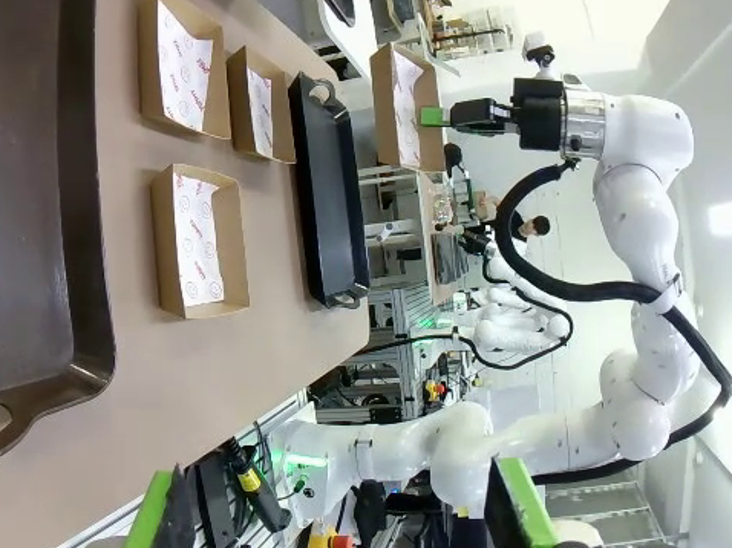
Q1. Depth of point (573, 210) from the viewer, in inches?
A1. 170.9

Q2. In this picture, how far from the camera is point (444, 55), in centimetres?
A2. 422.1

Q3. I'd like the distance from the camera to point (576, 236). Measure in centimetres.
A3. 434.4

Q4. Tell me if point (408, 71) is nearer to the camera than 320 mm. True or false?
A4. false

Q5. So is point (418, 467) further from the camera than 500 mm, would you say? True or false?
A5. true

